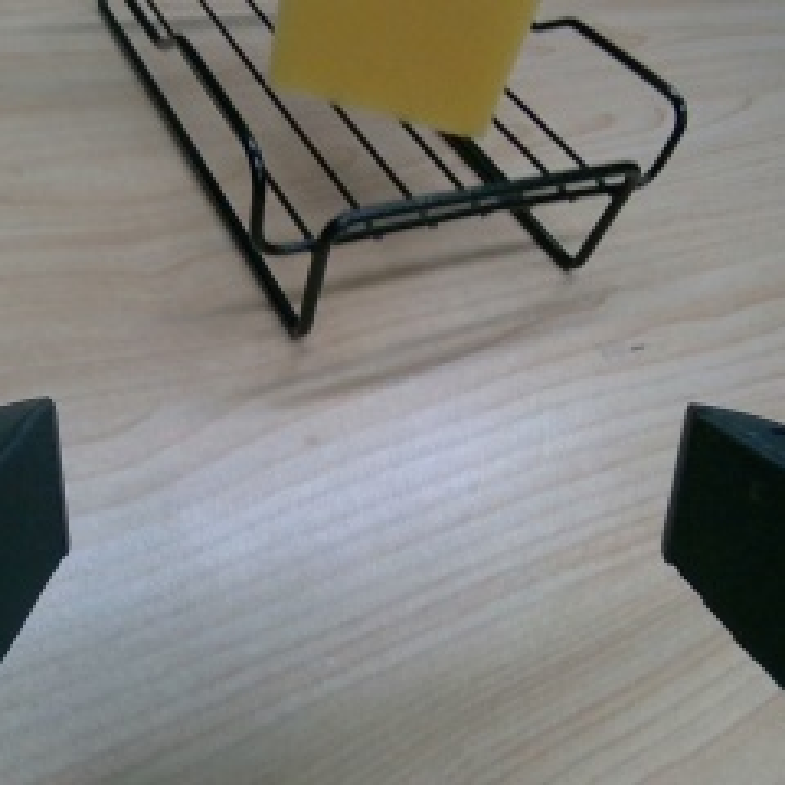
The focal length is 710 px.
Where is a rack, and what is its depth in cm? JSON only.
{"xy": [417, 207], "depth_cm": 17.5}
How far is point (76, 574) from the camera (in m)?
0.15
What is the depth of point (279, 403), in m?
0.19
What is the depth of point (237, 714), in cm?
14.0
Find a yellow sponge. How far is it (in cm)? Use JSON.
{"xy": [407, 57], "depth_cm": 20.0}
